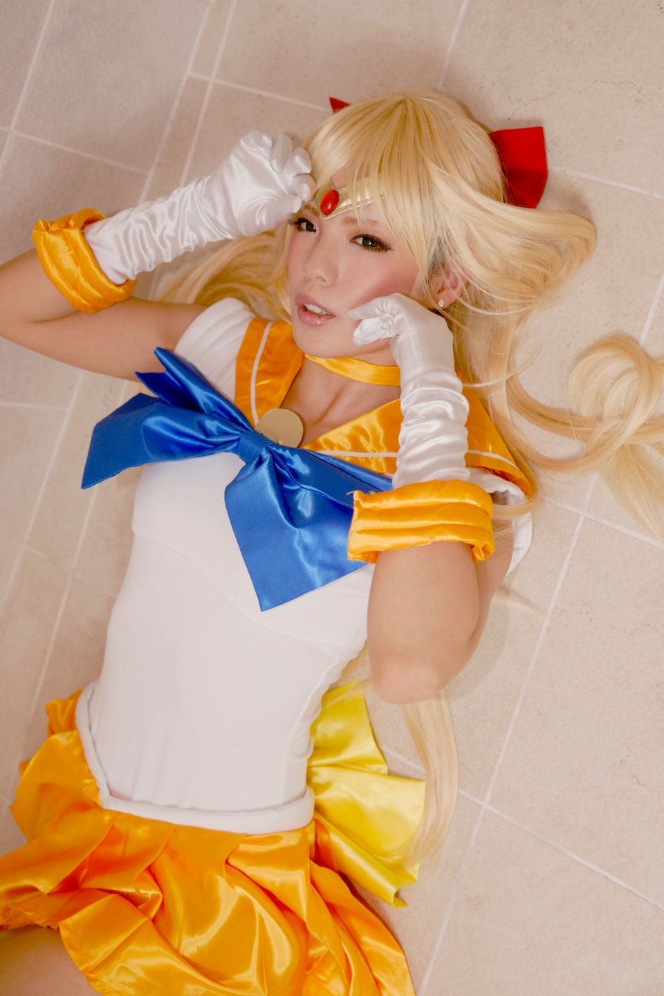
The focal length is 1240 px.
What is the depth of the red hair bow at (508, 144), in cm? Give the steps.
Opposite edges: (333, 113), (546, 143)
Actual span ≈ 20.9 cm
Span in the image = √((546 − 333)² + (143 − 113)²) = 215 px
Depth = focal length × actual span ÷ span in the image = 1240 × 20.9 ÷ 215 = 120.5 cm
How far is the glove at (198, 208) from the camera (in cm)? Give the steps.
Opposite edges: (102, 271), (307, 154)
Actual span ≈ 22.3 cm
Span in the image = √((307 − 102)² + (271 − 154)²) = 236 px
Depth = focal length × actual span ÷ span in the image = 1240 × 22.3 ÷ 236 = 117.2 cm
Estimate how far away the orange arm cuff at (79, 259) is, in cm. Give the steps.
Opposite edges: (61, 216), (105, 309)
Actual span ≈ 10.1 cm
Span in the image = √((105 − 61)² + (309 − 216)²) = 103 px
Depth = focal length × actual span ÷ span in the image = 1240 × 10.1 ÷ 103 = 121.6 cm
